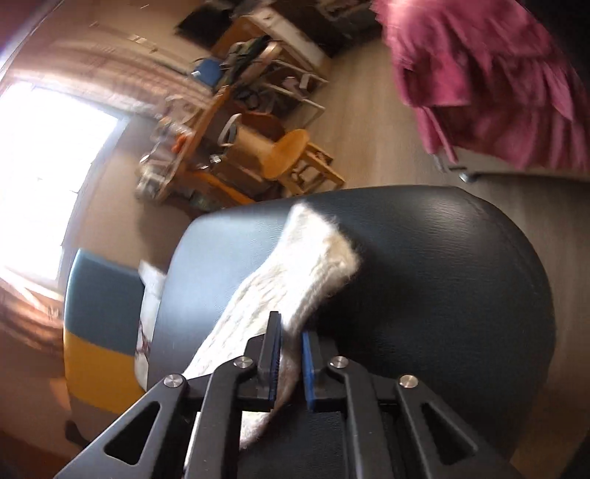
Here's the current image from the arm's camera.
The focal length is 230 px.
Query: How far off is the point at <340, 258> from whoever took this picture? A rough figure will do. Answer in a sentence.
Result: Measured from the camera, the point at <340, 258> is 5 inches away.
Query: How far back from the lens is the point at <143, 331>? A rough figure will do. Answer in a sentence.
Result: The point at <143, 331> lies at roughly 27 inches from the camera.
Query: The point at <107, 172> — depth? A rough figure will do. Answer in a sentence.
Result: The point at <107, 172> sits 34 inches from the camera.
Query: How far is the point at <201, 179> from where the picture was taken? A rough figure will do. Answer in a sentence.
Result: The camera sees the point at <201, 179> at a depth of 31 inches.
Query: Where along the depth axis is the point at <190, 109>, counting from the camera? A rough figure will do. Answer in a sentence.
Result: From the viewpoint of this photo, the point at <190, 109> is 35 inches away.
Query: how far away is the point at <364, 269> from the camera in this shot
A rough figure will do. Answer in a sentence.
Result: Seen from the camera, the point at <364, 269> lies at a depth of 6 inches.
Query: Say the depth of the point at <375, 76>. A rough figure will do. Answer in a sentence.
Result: The depth of the point at <375, 76> is 35 inches.
